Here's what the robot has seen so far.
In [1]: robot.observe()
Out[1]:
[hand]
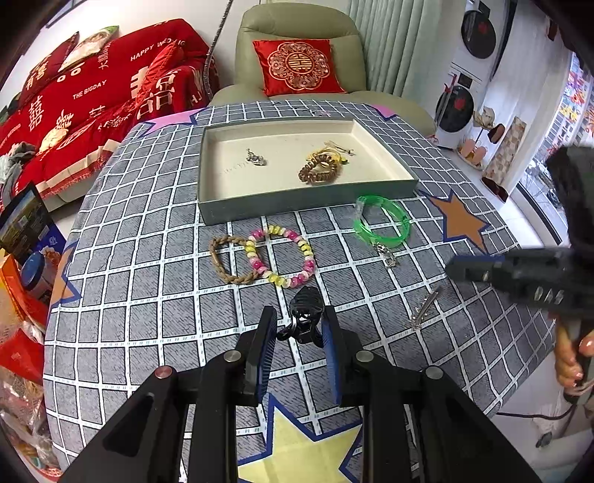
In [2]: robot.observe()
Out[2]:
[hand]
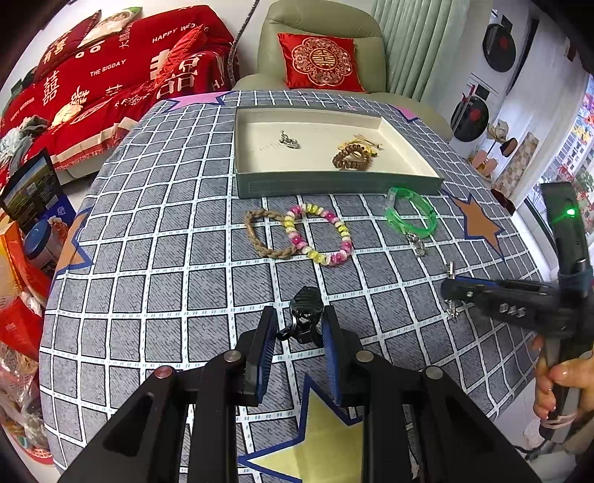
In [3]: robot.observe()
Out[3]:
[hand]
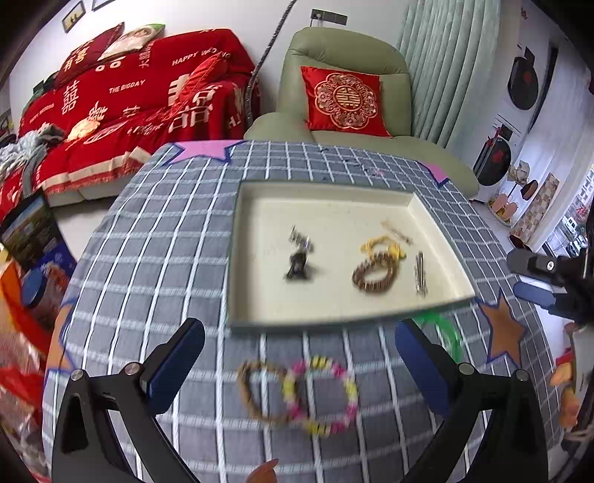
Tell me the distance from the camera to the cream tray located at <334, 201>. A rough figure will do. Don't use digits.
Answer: Thirty-five centimetres.
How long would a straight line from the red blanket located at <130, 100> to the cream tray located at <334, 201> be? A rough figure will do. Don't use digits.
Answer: One hundred fifty-eight centimetres.
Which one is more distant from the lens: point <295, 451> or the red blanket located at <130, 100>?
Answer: The red blanket located at <130, 100>.
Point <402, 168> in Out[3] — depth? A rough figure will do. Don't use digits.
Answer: Forty-nine centimetres.
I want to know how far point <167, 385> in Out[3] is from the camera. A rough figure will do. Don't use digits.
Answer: Six centimetres.
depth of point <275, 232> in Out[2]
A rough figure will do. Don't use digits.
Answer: Twenty-two centimetres.
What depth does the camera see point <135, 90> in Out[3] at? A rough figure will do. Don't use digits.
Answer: Ninety centimetres.
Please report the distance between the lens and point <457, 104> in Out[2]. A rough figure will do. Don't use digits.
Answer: One hundred two centimetres.
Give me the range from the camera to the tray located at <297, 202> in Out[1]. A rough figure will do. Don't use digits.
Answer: Twenty-six centimetres.
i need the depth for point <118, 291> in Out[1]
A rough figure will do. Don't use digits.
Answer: Nineteen centimetres.
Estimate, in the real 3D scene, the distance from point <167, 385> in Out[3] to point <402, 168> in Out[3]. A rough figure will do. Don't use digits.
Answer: Fifty-eight centimetres.
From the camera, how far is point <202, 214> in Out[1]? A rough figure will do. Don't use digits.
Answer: Twenty-three centimetres.
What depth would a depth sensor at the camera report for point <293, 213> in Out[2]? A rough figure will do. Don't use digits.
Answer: Twenty-three centimetres.
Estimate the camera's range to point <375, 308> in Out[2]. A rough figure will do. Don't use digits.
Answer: Nineteen centimetres.
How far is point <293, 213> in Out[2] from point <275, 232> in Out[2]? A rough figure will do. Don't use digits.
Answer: Three centimetres.
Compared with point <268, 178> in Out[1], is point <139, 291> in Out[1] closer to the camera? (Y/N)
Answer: Y.
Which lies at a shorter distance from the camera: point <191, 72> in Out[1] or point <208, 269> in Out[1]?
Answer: Point <208, 269> in Out[1].
